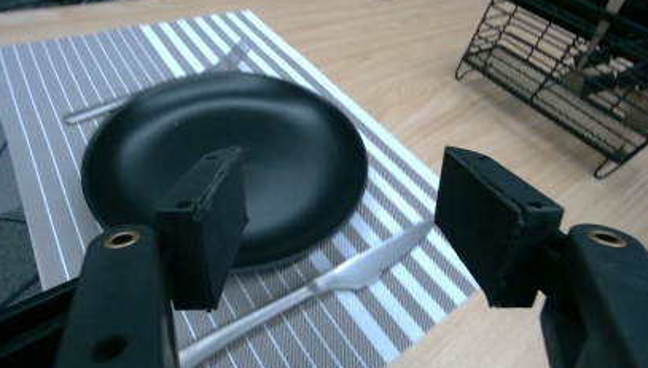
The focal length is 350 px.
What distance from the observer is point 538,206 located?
0.07 metres

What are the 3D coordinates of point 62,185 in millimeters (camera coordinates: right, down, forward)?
(-198, 1, 259)

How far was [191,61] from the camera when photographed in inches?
15.30

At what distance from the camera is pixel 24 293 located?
801 millimetres

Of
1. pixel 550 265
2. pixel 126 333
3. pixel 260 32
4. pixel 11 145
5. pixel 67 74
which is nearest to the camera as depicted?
pixel 126 333

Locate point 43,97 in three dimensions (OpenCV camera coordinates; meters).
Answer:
(-0.261, -0.080, 0.318)

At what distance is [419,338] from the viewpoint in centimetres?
22.2

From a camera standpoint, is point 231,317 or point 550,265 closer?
point 550,265

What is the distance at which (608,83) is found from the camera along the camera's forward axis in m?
0.44

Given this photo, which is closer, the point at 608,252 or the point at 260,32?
the point at 608,252

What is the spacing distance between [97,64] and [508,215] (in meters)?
0.42

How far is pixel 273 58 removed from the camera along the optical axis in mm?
417

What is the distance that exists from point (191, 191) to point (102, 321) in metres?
0.03

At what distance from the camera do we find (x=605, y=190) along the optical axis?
345mm

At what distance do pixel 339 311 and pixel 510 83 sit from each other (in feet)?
1.28

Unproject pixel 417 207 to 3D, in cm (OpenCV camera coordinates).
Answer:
(8.0, 2.0, 29.4)

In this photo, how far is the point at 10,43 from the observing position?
0.36m

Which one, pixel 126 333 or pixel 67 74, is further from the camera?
pixel 67 74

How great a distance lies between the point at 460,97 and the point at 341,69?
0.488 ft

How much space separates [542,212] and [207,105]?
12.02 inches

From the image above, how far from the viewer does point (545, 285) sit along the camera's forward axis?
0.08 m

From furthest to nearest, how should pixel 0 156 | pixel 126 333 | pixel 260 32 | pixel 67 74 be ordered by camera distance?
pixel 0 156 → pixel 260 32 → pixel 67 74 → pixel 126 333

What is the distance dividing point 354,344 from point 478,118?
297 millimetres
